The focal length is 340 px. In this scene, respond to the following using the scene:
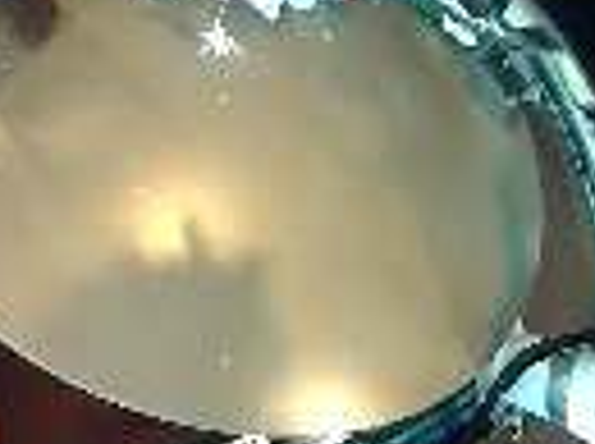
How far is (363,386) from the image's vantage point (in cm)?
33.6

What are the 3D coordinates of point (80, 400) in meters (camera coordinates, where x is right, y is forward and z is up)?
(-0.575, 0.756, -0.483)

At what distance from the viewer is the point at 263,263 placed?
1.034 feet

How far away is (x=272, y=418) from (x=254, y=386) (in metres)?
0.036

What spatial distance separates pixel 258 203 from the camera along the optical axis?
32.4cm

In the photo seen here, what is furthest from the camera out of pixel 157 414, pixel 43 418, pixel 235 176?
pixel 43 418

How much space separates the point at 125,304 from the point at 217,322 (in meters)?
0.080

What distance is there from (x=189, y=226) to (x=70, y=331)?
0.137m

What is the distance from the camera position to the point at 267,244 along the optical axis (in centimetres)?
32.0

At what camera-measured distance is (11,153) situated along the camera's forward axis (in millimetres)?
253

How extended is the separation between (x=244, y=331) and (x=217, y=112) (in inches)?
7.60

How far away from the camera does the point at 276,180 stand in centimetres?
33.6

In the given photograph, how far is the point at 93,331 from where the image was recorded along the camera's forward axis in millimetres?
246

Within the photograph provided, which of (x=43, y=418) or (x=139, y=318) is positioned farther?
(x=43, y=418)

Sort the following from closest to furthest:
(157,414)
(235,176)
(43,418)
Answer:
1. (157,414)
2. (235,176)
3. (43,418)

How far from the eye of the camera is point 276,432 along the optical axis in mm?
294

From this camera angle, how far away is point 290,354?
311 mm

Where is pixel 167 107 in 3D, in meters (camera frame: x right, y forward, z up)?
(-0.099, 0.314, 0.106)

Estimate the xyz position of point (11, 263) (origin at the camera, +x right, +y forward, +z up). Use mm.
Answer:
(-230, 230, -15)

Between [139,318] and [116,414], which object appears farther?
[116,414]

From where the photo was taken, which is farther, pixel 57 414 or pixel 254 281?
pixel 57 414

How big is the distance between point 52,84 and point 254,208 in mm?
210

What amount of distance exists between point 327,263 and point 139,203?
0.555ft
